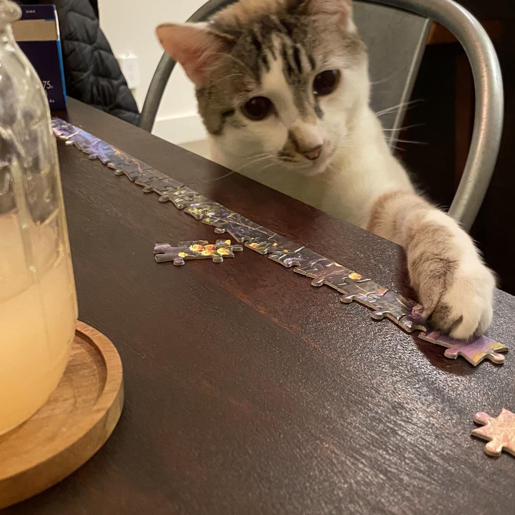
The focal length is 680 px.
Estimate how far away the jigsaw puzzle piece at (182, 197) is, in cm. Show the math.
Opposite edges: (163, 190), (200, 208)
True size ≈ 2.6 cm
Apparent size = √((200 − 163)² + (208 − 190)²) = 41 px
Depth = focal length × true size / apparent size = 680 × 2.6 / 41 = 43.1 cm
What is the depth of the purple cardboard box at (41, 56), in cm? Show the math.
Opposite edges: (38, 5), (51, 111)
True size ≈ 9.8 cm
Apparent size = √((51 − 38)² + (111 − 5)²) = 107 px
Depth = focal length × true size / apparent size = 680 × 9.8 / 107 = 62.3 cm
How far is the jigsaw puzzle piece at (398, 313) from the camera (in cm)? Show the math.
Opposite edges: (367, 298), (420, 319)
True size ≈ 2.7 cm
Apparent size = √((420 − 367)² + (319 − 298)²) = 57 px
Depth = focal length × true size / apparent size = 680 × 2.7 / 57 = 32.2 cm
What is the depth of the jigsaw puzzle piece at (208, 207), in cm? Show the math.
Opposite edges: (178, 192), (230, 223)
True size ≈ 3.7 cm
Apparent size = √((230 − 178)² + (223 − 192)²) = 61 px
Depth = focal length × true size / apparent size = 680 × 3.7 / 61 = 41.2 cm
